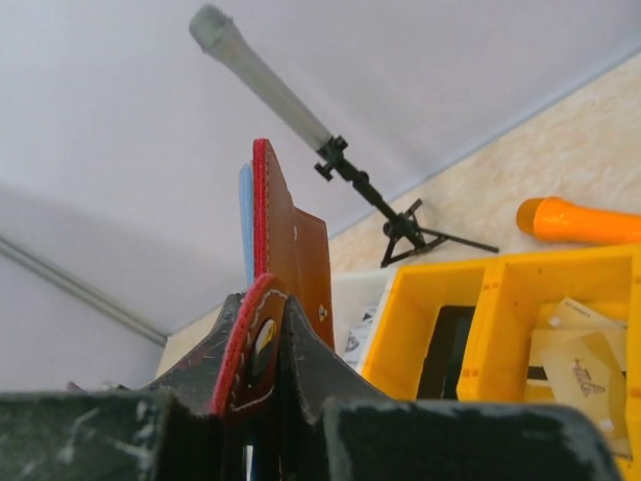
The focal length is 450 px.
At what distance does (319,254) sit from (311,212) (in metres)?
0.645

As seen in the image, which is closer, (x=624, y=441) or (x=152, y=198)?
(x=624, y=441)

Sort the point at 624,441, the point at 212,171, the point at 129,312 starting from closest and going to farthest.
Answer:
the point at 624,441, the point at 212,171, the point at 129,312

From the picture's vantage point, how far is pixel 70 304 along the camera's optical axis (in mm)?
977

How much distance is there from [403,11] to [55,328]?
899 millimetres

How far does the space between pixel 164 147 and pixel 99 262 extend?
0.364 m

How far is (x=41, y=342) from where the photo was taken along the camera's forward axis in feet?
2.908

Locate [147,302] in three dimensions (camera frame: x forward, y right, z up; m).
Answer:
(1.036, -0.411, -0.146)

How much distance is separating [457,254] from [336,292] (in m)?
0.168

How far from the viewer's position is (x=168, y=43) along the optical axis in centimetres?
63.0

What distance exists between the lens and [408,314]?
528 mm

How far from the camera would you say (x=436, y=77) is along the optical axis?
0.663 meters

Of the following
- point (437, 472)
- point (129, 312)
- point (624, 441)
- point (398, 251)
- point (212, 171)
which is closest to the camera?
point (437, 472)

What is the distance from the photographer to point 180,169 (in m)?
0.779

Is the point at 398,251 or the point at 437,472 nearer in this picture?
the point at 437,472

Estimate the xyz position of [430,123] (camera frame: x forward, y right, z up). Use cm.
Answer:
(71.1, 16.8, 18.0)

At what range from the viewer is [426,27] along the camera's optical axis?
61.8 cm

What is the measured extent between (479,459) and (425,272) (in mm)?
491

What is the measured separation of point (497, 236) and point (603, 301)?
0.164 meters

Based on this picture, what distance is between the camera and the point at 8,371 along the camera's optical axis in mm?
812

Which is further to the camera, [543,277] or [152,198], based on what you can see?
[152,198]

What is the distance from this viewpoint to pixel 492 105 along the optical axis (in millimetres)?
690

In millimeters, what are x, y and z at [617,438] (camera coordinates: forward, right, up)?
(360, 225, -151)
